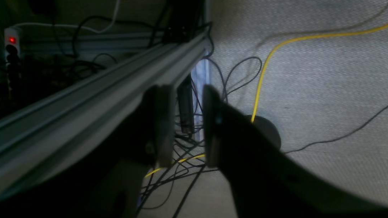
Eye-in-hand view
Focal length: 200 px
Operator: Which is nearer in depth, the surface at (x=232, y=10) or the surface at (x=305, y=113)?
Robot: surface at (x=232, y=10)
Operator: Say the depth of the surface at (x=165, y=193). I need it in cm.
Robot: 107.4
Operator: Estimate the distance that separates the surface at (x=165, y=193) and the surface at (x=363, y=158). I need it in cm.
Robot: 89.4
Operator: What's the spatial distance between the surface at (x=196, y=85) and the surface at (x=386, y=128)? I need it in cm.
Robot: 62.9
Operator: What distance separates the surface at (x=230, y=202) from the camera? I need it in cm.
Robot: 98.7
Operator: Roughly how far is the surface at (x=230, y=202) from the surface at (x=232, y=10) in the actual scene? I need it in cm.
Robot: 86.4
